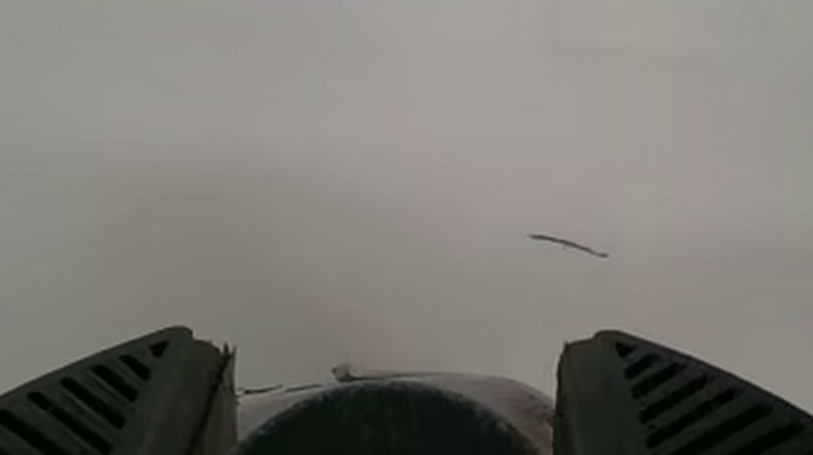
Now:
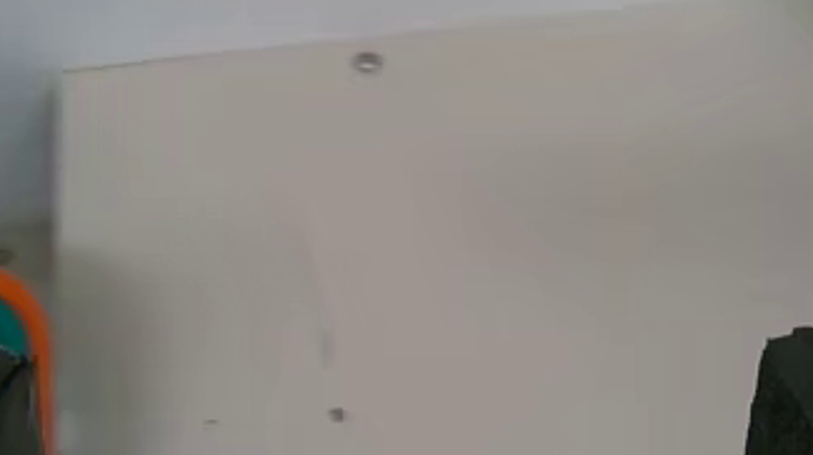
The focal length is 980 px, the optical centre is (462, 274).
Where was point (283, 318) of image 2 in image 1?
out of view
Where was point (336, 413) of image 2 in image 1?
out of view
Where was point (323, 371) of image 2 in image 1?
out of view
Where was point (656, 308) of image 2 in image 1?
out of view
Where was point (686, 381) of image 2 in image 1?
out of view
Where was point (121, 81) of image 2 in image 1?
out of view
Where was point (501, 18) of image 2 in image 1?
out of view
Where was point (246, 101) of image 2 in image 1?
out of view
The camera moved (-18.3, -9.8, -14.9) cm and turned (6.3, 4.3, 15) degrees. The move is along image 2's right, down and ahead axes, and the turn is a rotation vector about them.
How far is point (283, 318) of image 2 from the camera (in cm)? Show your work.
Same point in image 1: out of view, so can't triangulate
Depth ≈ 47.6 cm
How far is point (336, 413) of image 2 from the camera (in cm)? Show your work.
Same point in image 1: out of view, so can't triangulate
Depth ≈ 45.5 cm
